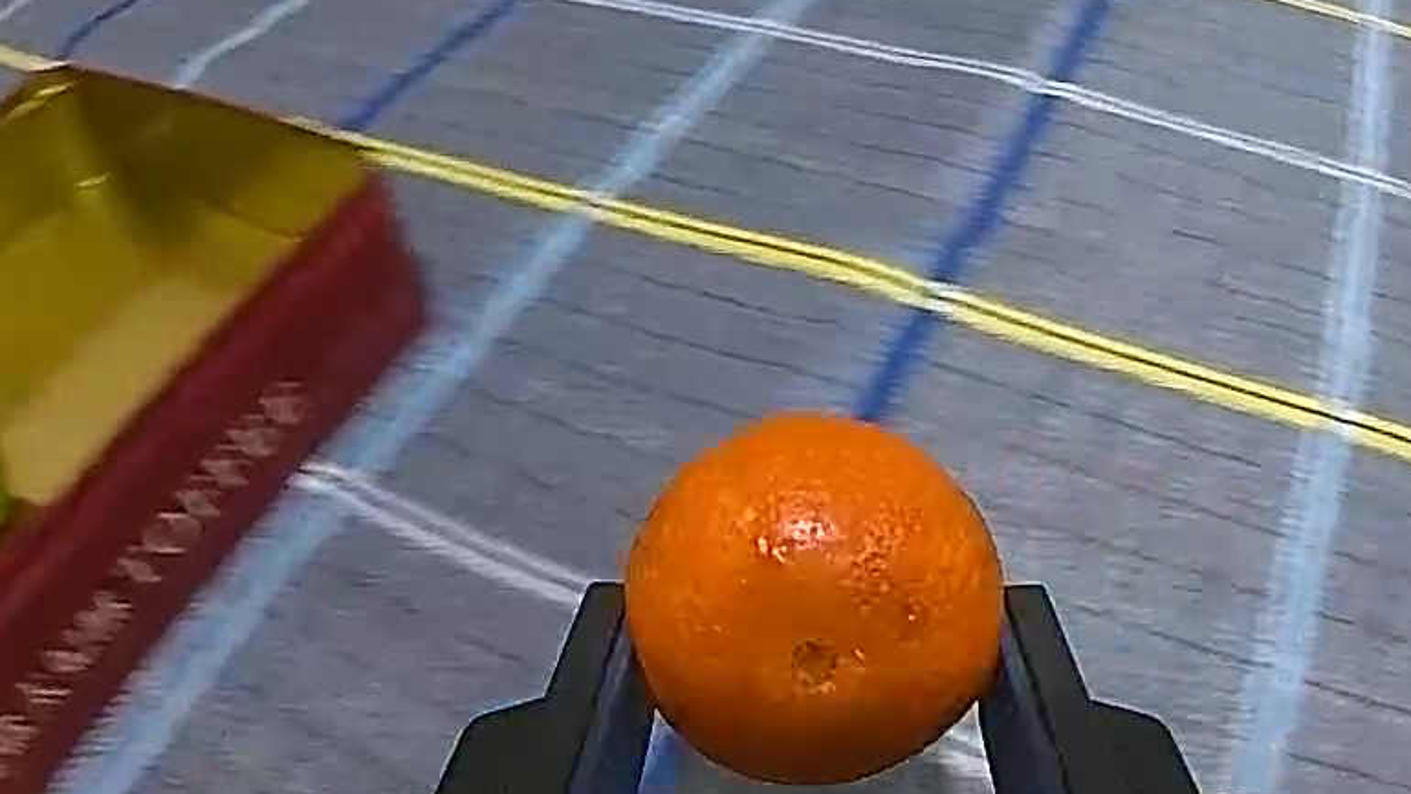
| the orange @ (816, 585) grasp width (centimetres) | 4 |
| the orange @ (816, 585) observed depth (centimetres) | 10 |
